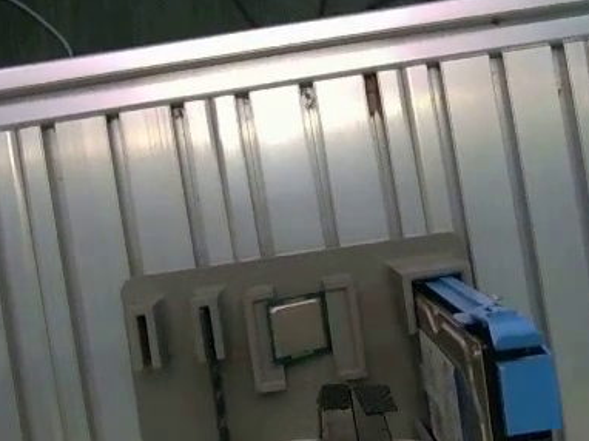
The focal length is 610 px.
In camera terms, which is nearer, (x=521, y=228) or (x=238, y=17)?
(x=521, y=228)

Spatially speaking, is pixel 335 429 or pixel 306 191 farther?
pixel 306 191

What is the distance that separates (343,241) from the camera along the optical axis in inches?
14.83

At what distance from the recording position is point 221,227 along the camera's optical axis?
0.377m

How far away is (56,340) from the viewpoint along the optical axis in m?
0.380

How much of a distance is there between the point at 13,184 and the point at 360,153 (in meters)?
0.212

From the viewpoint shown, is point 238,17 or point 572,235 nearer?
point 572,235

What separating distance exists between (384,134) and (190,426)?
0.211 m

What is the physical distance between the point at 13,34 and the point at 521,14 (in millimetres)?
1115

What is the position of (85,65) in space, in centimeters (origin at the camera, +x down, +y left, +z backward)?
(-9.5, 12.8, -37.1)

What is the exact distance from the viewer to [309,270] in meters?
0.369

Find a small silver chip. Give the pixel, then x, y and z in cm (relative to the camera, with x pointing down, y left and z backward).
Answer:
[296, 329], at (6.3, -0.2, -36.2)

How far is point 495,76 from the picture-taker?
379 mm

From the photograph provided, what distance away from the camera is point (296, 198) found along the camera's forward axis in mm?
376

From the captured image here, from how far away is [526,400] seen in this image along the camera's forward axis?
21.9cm

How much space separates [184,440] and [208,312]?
0.082 metres

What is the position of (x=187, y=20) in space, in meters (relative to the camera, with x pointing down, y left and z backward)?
(-0.398, 0.213, -1.198)

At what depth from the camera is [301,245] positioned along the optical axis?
0.377m
